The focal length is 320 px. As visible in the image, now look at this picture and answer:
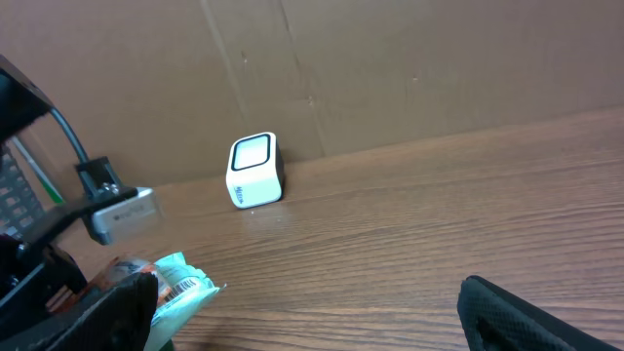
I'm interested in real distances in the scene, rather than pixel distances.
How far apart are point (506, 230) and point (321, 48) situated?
1.328ft

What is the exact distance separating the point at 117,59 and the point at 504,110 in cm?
75.5

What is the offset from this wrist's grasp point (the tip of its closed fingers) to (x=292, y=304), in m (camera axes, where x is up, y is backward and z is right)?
(-0.102, -0.236, -0.017)

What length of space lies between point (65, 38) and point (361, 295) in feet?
2.54

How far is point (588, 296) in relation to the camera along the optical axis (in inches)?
9.87

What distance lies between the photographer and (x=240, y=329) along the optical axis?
322 millimetres

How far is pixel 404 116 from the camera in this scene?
1.907ft

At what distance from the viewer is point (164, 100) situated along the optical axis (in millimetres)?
678

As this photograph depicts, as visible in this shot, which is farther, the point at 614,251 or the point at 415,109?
the point at 415,109

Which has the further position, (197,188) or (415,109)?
(197,188)

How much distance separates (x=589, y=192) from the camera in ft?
1.15

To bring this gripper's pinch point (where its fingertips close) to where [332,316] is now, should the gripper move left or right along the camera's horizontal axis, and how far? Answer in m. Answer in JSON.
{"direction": "right", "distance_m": 0.023}

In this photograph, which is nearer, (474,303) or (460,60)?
(474,303)

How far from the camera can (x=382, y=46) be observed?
532 mm

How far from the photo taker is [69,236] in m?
0.67

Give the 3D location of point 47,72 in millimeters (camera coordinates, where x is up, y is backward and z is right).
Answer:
(230, -709, -593)

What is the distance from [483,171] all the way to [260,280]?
33.8 centimetres

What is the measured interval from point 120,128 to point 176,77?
21.9 centimetres

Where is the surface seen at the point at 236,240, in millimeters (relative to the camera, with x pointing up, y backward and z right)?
(-98, -469, -108)

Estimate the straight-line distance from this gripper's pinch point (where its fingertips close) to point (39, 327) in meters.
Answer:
0.06

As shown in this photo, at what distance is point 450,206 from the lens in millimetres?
398

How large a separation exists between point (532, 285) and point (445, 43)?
39.0 cm

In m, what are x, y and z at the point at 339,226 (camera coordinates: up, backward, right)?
(-0.071, -0.427, 0.041)

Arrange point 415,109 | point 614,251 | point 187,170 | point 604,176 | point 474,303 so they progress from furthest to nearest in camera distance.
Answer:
point 187,170
point 415,109
point 604,176
point 614,251
point 474,303

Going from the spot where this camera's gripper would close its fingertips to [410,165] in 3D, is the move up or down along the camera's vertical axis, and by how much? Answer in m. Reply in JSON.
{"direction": "up", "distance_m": 0.049}

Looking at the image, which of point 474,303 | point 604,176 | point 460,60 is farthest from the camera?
point 460,60

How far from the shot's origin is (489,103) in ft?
1.76
